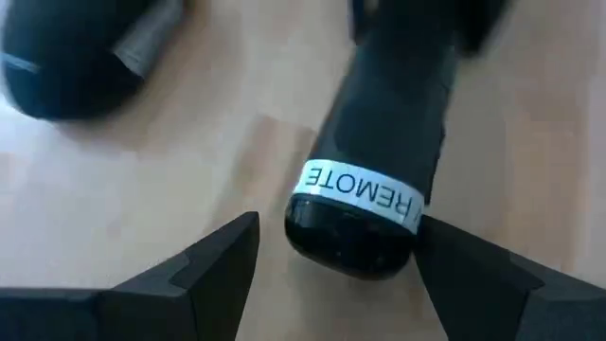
vertical aim offset for the label at x=335, y=180, gripper frame: up 2.1 cm
remaining TCP advance to the black mouse: 3.4 cm
the black mouse sideways distance from gripper: left 9.8 cm
